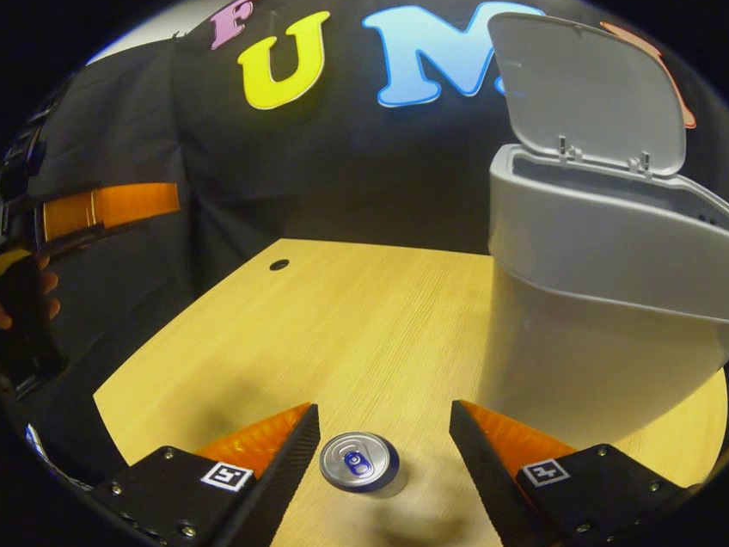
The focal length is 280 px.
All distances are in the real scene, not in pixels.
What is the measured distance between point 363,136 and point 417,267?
0.320m

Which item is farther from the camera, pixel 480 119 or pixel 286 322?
pixel 286 322

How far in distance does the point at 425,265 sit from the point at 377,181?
0.719ft

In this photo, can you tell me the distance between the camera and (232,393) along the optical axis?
34.7cm

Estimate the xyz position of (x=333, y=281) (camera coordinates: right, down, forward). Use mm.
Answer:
(-63, 19, 561)

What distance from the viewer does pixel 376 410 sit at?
0.289m

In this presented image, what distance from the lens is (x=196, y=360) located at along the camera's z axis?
1.396 ft

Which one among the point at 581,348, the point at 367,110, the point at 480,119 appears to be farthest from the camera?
the point at 367,110

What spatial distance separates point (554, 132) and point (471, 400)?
338mm

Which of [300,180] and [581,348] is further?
[300,180]

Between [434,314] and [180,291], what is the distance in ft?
3.581

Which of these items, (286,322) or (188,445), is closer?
(188,445)

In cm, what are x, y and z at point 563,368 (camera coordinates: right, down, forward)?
(12.4, 6.5, 12.8)

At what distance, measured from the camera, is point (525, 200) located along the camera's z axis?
0.296 ft

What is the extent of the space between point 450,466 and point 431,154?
0.527m

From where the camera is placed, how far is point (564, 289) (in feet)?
0.313

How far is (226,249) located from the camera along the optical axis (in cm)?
85.6

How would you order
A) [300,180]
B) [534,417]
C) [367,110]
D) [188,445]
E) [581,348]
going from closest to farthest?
1. [581,348]
2. [534,417]
3. [188,445]
4. [367,110]
5. [300,180]

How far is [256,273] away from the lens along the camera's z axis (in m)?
0.674

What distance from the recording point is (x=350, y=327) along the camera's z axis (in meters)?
0.431

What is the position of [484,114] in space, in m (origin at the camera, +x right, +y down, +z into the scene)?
(0.188, -0.300, 0.348)

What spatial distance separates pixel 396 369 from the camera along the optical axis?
13.34 inches

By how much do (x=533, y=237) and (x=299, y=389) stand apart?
0.350 m
